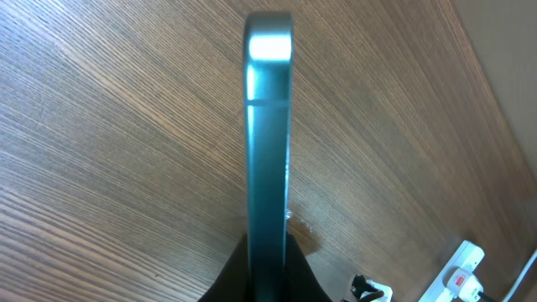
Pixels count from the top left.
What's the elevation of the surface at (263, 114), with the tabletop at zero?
approx. 246mm
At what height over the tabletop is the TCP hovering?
approx. 218mm
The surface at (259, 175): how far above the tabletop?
approx. 244mm
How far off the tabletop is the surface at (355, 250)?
approx. 0mm
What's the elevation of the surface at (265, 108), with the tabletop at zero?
approx. 246mm
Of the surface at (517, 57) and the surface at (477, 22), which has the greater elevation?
the surface at (517, 57)
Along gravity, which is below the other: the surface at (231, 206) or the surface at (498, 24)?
the surface at (231, 206)
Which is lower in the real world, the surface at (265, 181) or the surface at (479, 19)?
the surface at (479, 19)
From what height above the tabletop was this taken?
approx. 296mm
